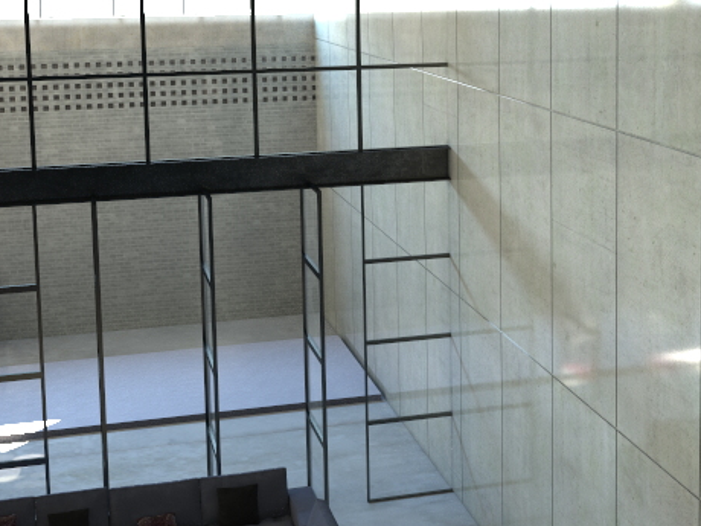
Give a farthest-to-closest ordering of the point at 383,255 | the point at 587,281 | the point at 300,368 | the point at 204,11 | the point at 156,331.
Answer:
the point at 156,331, the point at 300,368, the point at 383,255, the point at 204,11, the point at 587,281

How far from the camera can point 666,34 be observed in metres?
8.70

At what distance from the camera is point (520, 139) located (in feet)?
38.9

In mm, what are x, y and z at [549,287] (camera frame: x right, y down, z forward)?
(1698, 211, 11411)

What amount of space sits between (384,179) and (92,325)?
909cm

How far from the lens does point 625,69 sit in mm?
9423

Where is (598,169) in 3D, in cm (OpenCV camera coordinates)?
(189, -70, 1010)

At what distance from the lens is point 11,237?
13510 millimetres

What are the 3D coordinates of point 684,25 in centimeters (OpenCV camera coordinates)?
(216, -153, 841)

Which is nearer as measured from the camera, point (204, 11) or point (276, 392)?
point (204, 11)

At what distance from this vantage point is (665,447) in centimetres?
932

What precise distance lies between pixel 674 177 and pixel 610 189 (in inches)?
44.8

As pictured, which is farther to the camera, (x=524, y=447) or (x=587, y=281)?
(x=524, y=447)

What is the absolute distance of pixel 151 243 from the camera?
2179 centimetres

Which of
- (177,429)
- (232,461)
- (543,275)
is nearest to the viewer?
(543,275)

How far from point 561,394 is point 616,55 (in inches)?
124

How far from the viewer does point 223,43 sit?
13.5 m

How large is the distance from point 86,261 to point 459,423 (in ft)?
29.5

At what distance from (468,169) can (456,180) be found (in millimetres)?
490

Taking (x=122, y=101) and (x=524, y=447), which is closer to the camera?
(x=524, y=447)

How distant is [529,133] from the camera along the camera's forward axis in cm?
1160

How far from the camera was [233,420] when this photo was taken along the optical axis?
695 inches

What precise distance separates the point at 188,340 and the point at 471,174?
891 centimetres
